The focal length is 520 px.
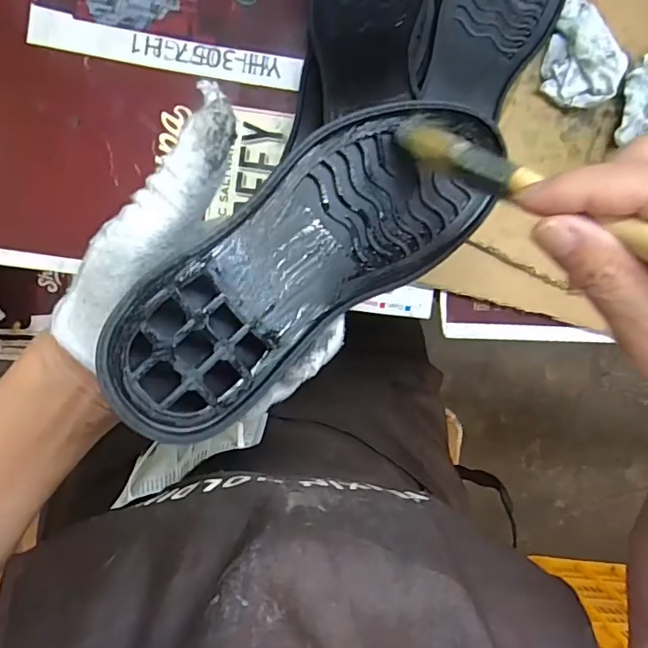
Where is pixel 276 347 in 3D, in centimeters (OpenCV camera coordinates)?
(-1.9, 0.9, 20.3)

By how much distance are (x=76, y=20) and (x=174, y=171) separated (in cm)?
25.3

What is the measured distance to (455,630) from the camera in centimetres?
17.6

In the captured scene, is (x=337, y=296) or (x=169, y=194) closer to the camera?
(x=169, y=194)

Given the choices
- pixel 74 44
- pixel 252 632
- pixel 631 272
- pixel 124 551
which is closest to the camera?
pixel 252 632

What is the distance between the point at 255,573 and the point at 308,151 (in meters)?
0.158

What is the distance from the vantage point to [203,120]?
18.5 centimetres

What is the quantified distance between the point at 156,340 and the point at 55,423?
0.306 ft

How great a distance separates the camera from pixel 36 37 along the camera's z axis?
13.81 inches

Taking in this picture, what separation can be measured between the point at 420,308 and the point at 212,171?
8.79 inches

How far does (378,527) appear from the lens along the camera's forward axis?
196mm

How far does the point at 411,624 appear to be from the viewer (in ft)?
0.575

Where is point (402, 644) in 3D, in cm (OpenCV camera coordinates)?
(2.6, 10.7, 17.2)

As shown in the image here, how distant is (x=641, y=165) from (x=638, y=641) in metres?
0.299

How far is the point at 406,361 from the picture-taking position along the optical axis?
1.600 feet

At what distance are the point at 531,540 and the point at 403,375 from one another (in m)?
1.055

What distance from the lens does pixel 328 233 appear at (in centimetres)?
22.3

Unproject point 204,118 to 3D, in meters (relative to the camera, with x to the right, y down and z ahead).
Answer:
(-0.042, -0.073, 0.185)

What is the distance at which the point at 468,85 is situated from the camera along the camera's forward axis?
34.5 cm

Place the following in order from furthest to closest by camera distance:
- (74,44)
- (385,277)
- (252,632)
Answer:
(74,44) > (385,277) > (252,632)

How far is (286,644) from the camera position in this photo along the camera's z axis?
0.144 m

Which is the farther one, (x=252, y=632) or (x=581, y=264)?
(x=581, y=264)

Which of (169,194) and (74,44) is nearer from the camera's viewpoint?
(169,194)
